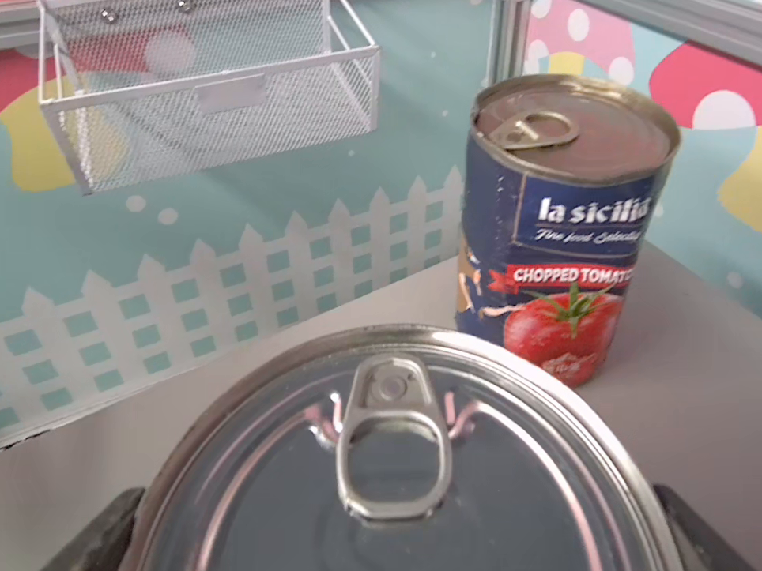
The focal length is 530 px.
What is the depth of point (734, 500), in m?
0.20
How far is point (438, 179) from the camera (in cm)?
76.7
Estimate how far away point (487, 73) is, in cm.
70.7
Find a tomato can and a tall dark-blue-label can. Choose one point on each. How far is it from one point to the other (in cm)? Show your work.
Tomato can: at (402, 539), depth ≈ 8.4 cm
Tall dark-blue-label can: at (571, 140), depth ≈ 18.8 cm
Gap in the image plane ≈ 9.6 cm
Depth gap = 18.8 − 8.4 = 10.4 cm
Distance = √(gap in the image plane² + depth gap²) = √(9.6² + 10.4²) = 14.2 cm
